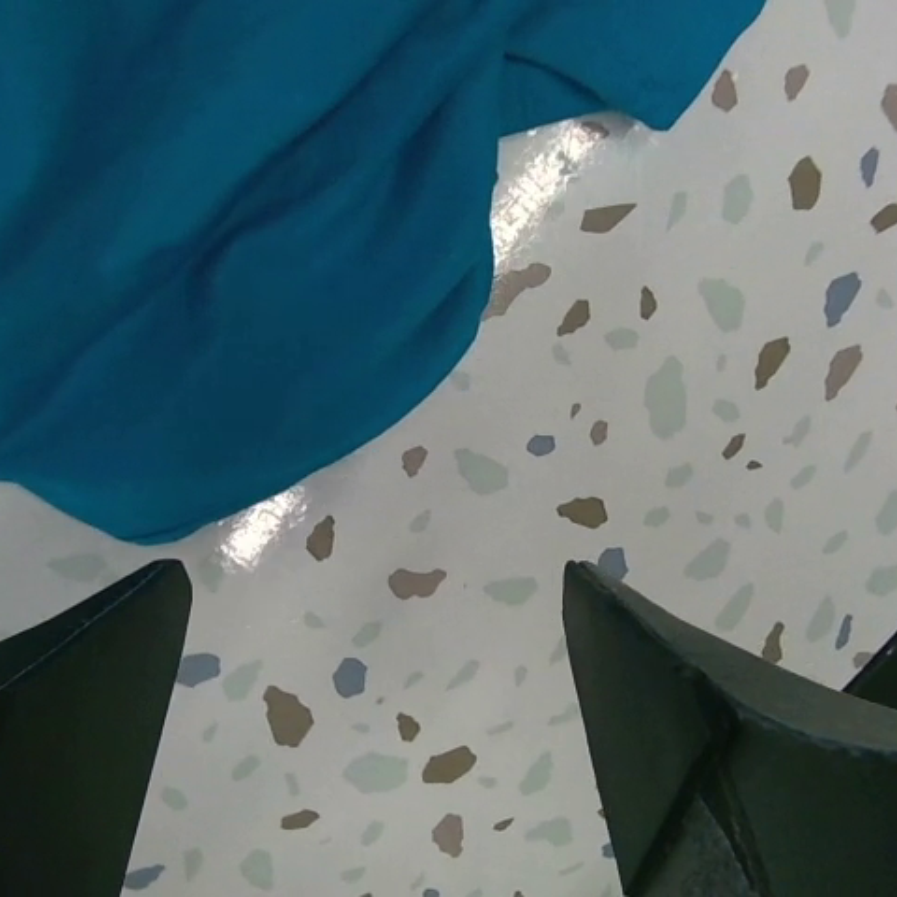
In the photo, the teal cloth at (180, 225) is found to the left of the gripper.
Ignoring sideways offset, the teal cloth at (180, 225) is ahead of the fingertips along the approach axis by 8.6 centimetres.
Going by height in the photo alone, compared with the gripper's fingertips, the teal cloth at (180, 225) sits higher.
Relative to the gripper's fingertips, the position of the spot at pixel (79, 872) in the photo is lower.
